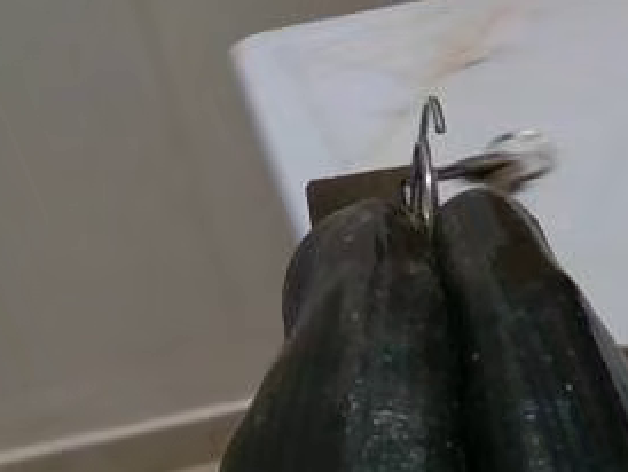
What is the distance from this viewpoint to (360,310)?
0.239 feet

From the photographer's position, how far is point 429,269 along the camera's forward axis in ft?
0.259

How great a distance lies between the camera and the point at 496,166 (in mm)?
415

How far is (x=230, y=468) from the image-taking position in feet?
0.217

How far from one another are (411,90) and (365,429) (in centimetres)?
45.1

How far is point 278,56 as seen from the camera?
57.3 centimetres

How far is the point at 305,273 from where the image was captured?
0.087 m

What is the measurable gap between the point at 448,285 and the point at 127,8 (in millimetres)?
958

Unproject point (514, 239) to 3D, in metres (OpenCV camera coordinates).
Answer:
(0.018, 0.000, 0.082)

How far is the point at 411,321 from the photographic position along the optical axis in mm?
71

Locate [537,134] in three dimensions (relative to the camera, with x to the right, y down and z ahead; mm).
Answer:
(106, -49, 437)

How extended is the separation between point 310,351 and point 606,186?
344 mm

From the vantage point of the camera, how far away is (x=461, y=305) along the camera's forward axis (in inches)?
2.92

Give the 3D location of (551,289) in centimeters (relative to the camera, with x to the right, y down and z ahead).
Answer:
(1.9, 0.4, 7.2)

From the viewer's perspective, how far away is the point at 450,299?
7.6cm
